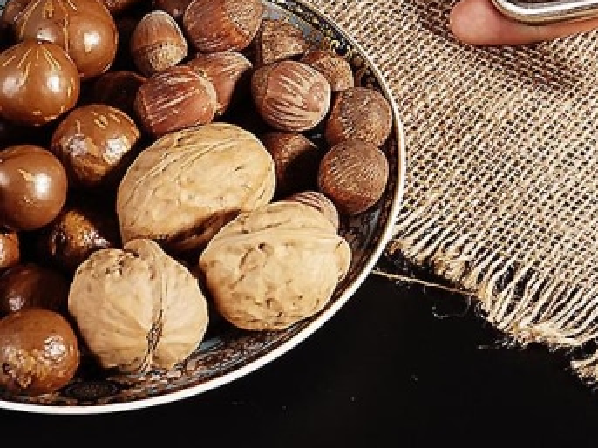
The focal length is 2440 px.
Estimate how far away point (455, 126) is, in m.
0.764
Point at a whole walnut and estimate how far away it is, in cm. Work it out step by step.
Position in the image: (194, 185)
Edges: (119, 220), (267, 150)
Apparent size = √((267 - 119)² + (220 - 150)²) = 164 px
Real size ≈ 4.5 cm
Distance from the camera = focal length × real size / apparent size = 2440 × 4.5 / 164 = 67.0 cm
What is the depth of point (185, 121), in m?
0.691
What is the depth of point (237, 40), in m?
0.728
